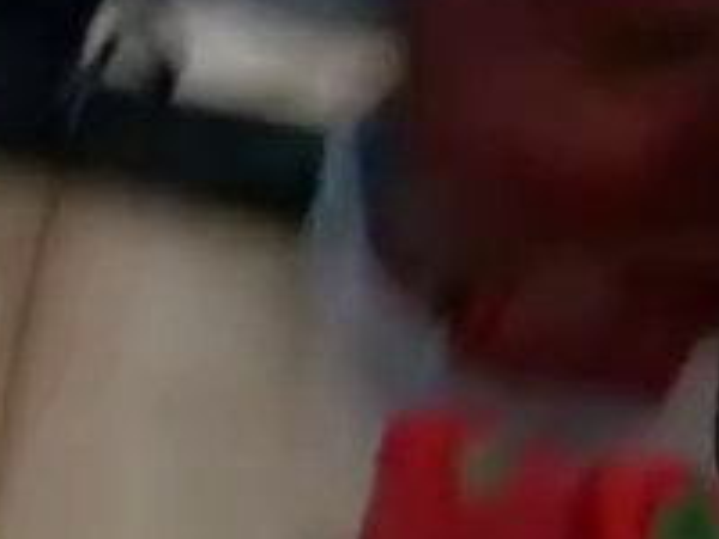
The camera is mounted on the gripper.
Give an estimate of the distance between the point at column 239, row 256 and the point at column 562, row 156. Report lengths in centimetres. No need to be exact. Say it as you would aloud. Thirty-three centimetres.
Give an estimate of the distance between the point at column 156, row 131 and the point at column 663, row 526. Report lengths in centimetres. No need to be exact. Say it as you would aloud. Twenty-eight centimetres.
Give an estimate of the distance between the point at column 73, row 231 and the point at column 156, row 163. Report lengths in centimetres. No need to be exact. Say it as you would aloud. Five centimetres.
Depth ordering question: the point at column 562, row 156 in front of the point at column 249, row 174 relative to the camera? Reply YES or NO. YES.
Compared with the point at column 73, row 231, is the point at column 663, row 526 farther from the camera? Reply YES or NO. NO.
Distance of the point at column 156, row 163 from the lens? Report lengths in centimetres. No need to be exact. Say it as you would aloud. Fifty-one centimetres.
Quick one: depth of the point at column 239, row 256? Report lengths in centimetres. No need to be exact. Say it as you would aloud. Fifty centimetres.
